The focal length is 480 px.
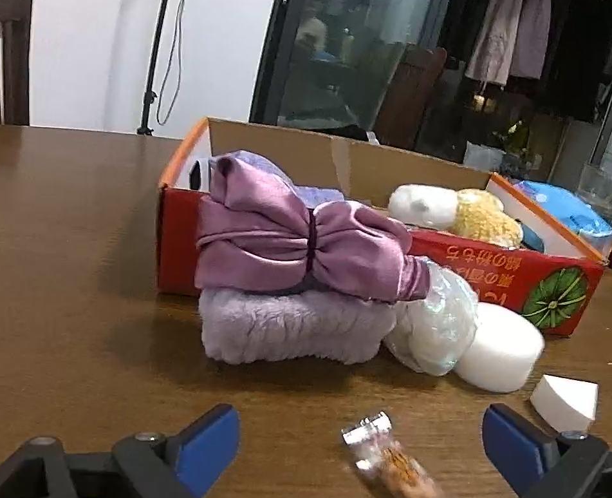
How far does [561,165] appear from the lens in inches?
132.23

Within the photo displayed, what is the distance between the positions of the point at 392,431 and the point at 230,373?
0.293 ft

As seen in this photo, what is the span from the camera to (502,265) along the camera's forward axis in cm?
30.5

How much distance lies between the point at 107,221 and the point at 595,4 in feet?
11.797

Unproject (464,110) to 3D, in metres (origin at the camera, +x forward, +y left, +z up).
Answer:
(3.432, -1.183, 1.078)

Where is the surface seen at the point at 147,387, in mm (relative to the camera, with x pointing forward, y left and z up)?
(224, 81, -67)

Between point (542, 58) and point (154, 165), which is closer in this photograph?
point (154, 165)

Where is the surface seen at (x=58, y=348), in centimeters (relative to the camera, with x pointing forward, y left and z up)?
(23.3, 13.6, -5.0)

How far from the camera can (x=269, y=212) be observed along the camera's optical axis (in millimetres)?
218

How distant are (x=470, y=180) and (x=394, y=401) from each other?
34.2 cm

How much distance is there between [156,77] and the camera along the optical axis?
1695mm

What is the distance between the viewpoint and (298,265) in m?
0.226

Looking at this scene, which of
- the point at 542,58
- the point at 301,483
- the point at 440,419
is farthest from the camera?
the point at 542,58

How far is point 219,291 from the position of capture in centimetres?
23.0

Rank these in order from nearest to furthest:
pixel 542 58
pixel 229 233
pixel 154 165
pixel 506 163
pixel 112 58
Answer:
pixel 229 233 → pixel 154 165 → pixel 112 58 → pixel 542 58 → pixel 506 163

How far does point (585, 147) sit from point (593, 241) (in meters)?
3.104

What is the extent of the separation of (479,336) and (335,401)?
0.308 ft

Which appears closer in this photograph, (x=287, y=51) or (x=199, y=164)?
(x=199, y=164)

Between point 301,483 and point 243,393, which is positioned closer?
point 301,483

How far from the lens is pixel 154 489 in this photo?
7.5 cm

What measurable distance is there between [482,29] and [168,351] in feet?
10.714

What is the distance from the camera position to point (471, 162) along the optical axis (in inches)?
143.94

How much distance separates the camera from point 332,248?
22.7 cm
